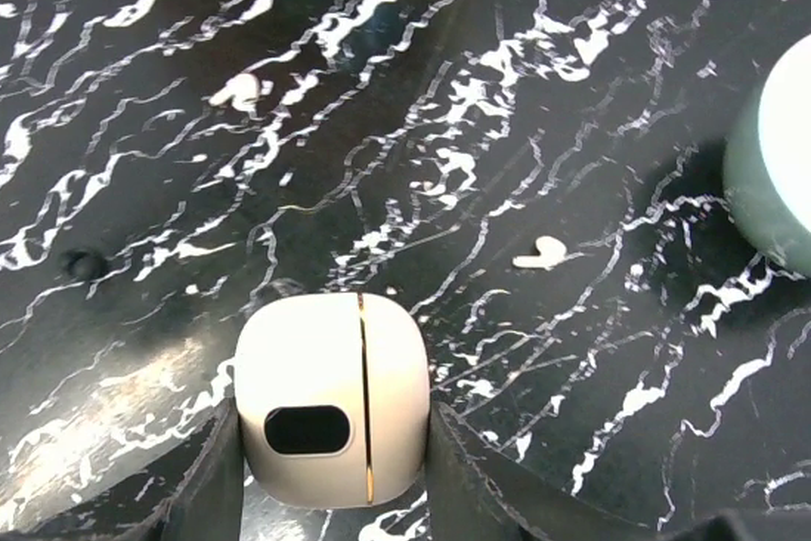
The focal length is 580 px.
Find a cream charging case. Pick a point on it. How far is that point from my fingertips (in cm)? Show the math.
Where the fingertips would meet: pixel (337, 411), depth ≈ 14.9 cm
Cream charging case: pixel (331, 419), depth ≈ 12.7 cm
Ahead = object depth - fingertip depth = 12.7 - 14.9 = -2.2 cm
Right of the fingertips ≈ -0.1 cm
Down from the fingertips ≈ -0.1 cm
Total distance = sqrt(ahead^2 + right^2 + down^2) = sqrt((-2.2)^2 + (-0.1)^2 + (-0.1)^2) = 2.2 cm
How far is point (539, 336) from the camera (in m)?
0.366
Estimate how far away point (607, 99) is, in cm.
40.1
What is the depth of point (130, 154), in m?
0.382
